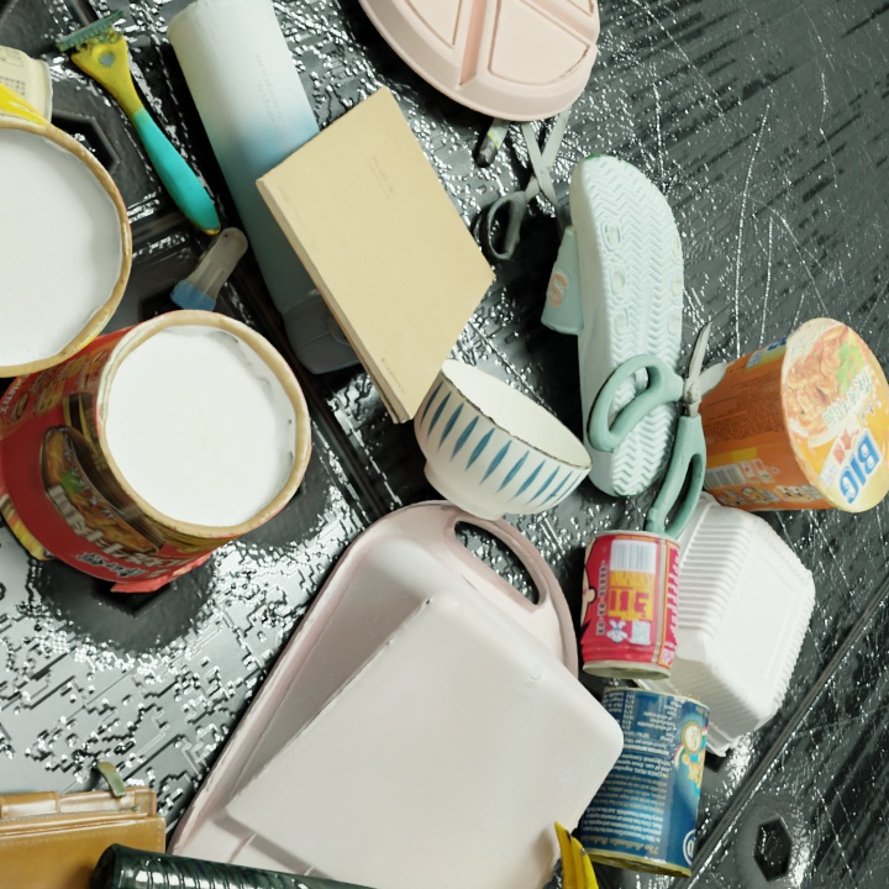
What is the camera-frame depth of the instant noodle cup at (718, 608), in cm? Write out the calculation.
Opposite edges: (777, 533), (708, 747)
True size across the line of sight ≈ 17.0 cm
Size in the image = √((777 − 708)² + (747 − 533)²) = 225 px
Focal length ≈ 1130 px
Distance = focal length × true size ÷ size in the image = 1130 × 17.0 ÷ 225 = 85.4 cm
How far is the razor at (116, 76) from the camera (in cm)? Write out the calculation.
Opposite edges: (104, 17), (213, 235)
True size across the line of sight ≈ 13.7 cm
Size in the image = √((213 − 104)² + (235 − 17)²) = 244 px
Distance = focal length × true size ÷ size in the image = 1130 × 13.7 ÷ 244 = 63.4 cm
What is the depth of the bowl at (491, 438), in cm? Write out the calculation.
Opposite edges: (421, 403), (566, 498)
True size across the line of sight ≈ 10.9 cm
Size in the image = √((566 − 421)² + (498 − 403)²) = 173 px
Distance = focal length × true size ÷ size in the image = 1130 × 10.9 ÷ 173 = 71.2 cm
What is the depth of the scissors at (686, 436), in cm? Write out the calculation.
Opposite edges: (708, 323), (666, 535)
True size across the line of sight ≈ 15.5 cm
Size in the image = √((708 − 666)² + (535 − 323)²) = 216 px
Distance = focal length × true size ÷ size in the image = 1130 × 15.5 ÷ 216 = 81.1 cm
